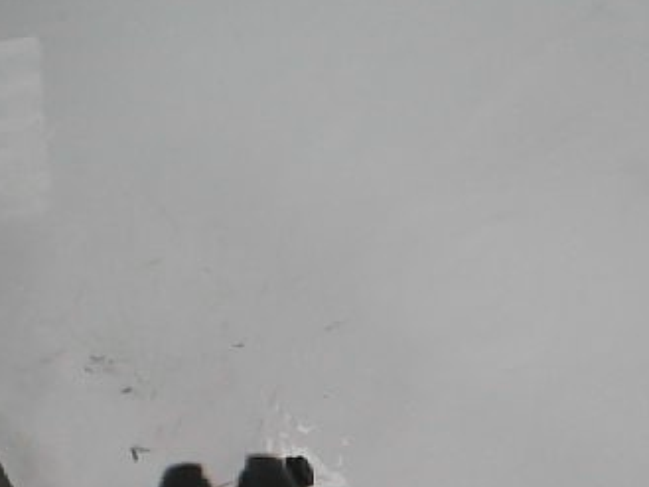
Euclidean point [614, 198]–point [527, 381] (inches): 3
point [456, 60] / point [249, 369] distance (inches): 7
point [95, 87] depth from viewpoint (inches): 24
lens-to-point [517, 375] distance (inches): 15
point [634, 478] distance from viewpoint (inches): 13
